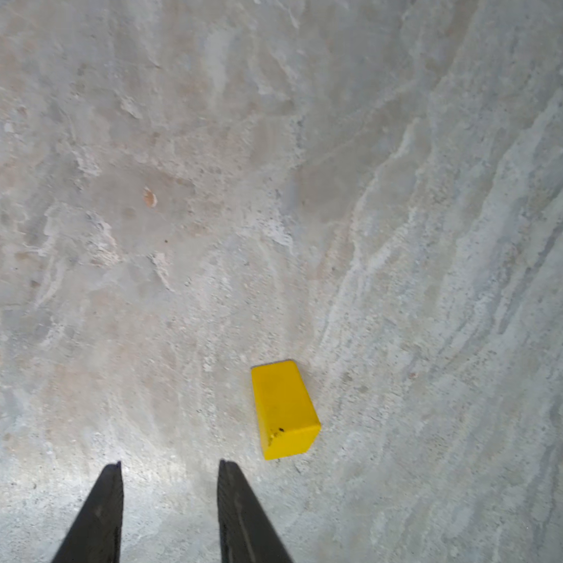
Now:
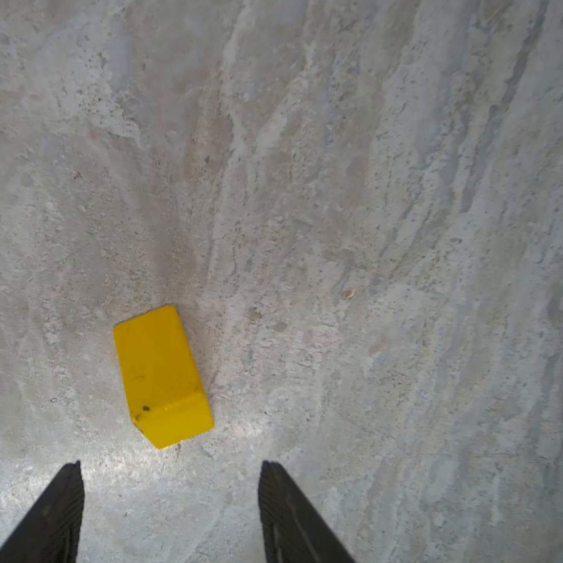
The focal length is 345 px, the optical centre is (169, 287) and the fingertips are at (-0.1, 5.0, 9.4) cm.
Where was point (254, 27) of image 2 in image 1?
[378, 191]
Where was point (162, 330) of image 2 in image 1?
[288, 377]
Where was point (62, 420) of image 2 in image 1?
[202, 426]
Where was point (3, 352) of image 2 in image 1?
[173, 371]
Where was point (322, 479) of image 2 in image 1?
[375, 504]
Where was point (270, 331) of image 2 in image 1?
[355, 391]
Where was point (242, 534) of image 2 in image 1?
[311, 534]
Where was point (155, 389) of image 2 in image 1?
[287, 417]
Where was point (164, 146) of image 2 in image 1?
[307, 255]
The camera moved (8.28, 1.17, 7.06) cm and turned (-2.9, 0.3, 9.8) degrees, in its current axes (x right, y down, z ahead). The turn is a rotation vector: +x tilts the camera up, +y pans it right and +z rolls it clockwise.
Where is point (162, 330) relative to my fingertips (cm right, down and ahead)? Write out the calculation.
Same point in image 1: (288, 377)
Lens distortion: small
Corrected for the turn = (288, 377) rotated by (2.9, -0.3, -9.8) degrees = (297, 337)
Disparity in x = 297 − 162 = 135 px
Pixels from centre = 297 − 169 = 128 px
Depth = (focal length × move right − pixels from centre × move ahead) / disparity = (345 × 8.28 − 128 × 7.06) / 135 = (2856.6 − 903.68) / 135 = 1952.92 / 135 = 14.5 cm
Right of the camera = (x − centre x) × depth / focal length = (162 − 169) × 14.5 / 345 = -0.3 cm
Down from the camera = (y − centre y) × depth / focal length = (330 − 287) × 14.5 / 345 = 1.8 cm
Offset = (right, down, depth) − fingertips = (-0.3, 1.8, 14.5) − (-0.1, 5.0, 9.4) = (-0.2, -3.2, 5.1) cm
Between the fingers? no
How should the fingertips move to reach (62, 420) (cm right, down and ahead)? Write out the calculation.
Same point in image 1: (202, 426)
Lens distortion: small
Corrected for the turn = (202, 426) rotated by (2.9, -0.3, -9.8) degrees = (221, 399)
Disparity in x = 221 − 62 = 159 px
Pixels from centre = 221 − 169 = 52 px
Depth = (focal length × move right − pixels from centre × move ahead) / disparity = (345 × 8.28 − 52 × 7.06) / 159 = (2856.6 − 367.12) / 159 = 2489.48 / 159 = 15.7 cm
Right of the camera ≈ -4.8 cm
Down from the camera ≈ 5.6 cm
Offset = (right, down, depth) − fingertips = (-4.8, 5.6, 15.7) − (-0.1, 5.0, 9.4) = (-4.7, 0.6, 6.3) cm
Between the fingers? no
